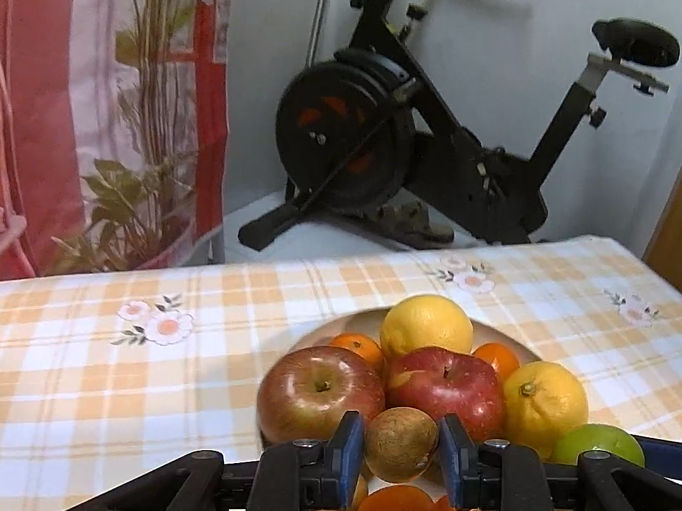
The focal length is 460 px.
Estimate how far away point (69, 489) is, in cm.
19.4
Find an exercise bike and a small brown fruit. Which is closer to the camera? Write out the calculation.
Exercise bike: at (351, 146), depth ≈ 123.6 cm
Small brown fruit: at (399, 437), depth ≈ 14.2 cm
Depths: 14.2 < 123.6
Closer to the camera: small brown fruit
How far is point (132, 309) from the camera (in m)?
0.319
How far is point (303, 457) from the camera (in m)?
0.104
